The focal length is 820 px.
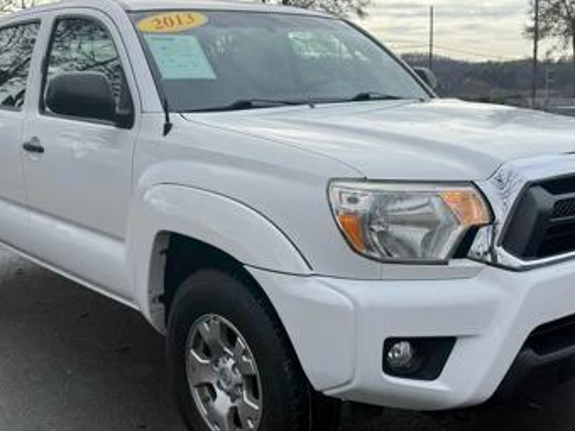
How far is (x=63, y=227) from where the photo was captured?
4.33 meters

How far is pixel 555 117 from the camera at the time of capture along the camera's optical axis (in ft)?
12.1

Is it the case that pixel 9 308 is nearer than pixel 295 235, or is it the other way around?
pixel 295 235

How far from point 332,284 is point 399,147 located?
1.83 feet

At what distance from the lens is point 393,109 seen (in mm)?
3847

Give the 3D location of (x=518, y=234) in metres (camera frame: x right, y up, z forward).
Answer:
(0.76, -0.06, 2.71)

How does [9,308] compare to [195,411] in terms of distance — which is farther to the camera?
[9,308]

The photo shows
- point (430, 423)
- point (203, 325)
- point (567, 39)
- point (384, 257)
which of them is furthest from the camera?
point (567, 39)

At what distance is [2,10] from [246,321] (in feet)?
76.2

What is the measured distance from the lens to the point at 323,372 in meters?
2.69

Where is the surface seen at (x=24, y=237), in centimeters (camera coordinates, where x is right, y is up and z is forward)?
(-153, -13, 473)

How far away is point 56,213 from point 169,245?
3.70ft

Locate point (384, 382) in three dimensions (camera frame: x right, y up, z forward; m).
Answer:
(0.32, -0.54, 2.64)

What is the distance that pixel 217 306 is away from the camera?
3.10 m

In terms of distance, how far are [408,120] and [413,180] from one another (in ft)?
2.59

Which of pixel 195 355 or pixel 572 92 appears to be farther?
pixel 572 92

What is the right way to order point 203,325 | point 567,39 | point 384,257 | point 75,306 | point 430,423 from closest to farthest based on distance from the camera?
point 384,257 → point 203,325 → point 430,423 → point 75,306 → point 567,39

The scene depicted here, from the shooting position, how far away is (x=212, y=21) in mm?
4166

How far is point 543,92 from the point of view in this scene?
31481mm

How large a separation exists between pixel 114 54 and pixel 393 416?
7.30 ft

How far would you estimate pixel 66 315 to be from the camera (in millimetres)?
5760

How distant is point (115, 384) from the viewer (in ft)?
14.6

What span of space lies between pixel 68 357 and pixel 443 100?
2651 mm
